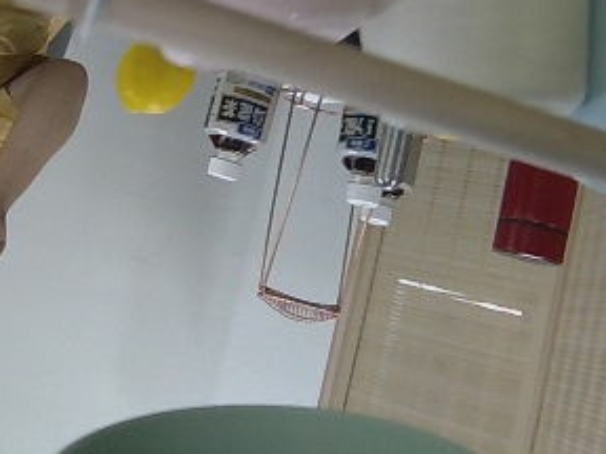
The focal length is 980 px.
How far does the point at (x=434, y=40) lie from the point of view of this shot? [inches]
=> The point at (x=434, y=40) sits about 10.1in away.
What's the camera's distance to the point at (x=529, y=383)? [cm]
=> It's about 166.7cm away.
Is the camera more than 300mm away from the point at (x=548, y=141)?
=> No.
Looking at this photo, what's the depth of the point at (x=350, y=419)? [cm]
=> The camera is 19.6cm from the point at (x=350, y=419).
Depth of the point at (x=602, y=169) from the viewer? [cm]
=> 24.1cm from the camera.
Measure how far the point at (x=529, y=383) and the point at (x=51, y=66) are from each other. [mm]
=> I'd say 925mm.
